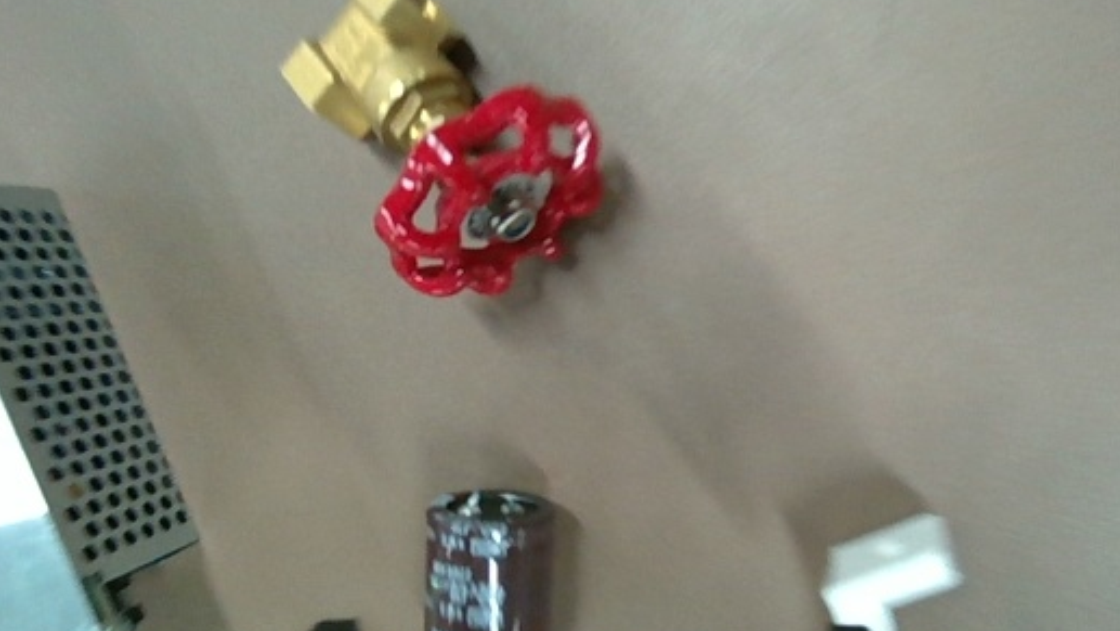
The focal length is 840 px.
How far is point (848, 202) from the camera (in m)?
0.186
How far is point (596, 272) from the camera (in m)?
0.200
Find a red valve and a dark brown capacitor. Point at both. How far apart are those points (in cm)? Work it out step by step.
Red valve: pixel (505, 200), depth ≈ 16.8 cm
Dark brown capacitor: pixel (488, 536), depth ≈ 18.1 cm
Difference in the image plane ≈ 7.0 cm
Depth difference = 18.1 − 16.8 = 1.3 cm
Total distance = √(difference in the image plane² + depth difference²) = √(7.0² + 1.3²) = 7.1 cm
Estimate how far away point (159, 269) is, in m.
0.226
